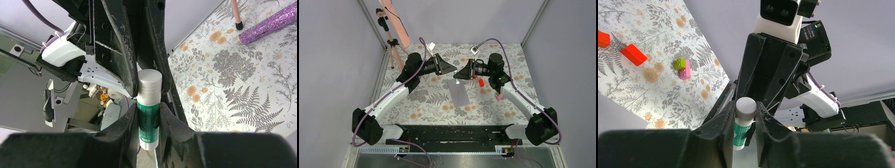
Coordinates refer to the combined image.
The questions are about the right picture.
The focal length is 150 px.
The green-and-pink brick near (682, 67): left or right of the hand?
left
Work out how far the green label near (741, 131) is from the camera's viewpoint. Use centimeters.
15.4 cm
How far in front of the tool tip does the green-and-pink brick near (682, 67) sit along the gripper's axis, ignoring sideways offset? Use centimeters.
29.2 cm
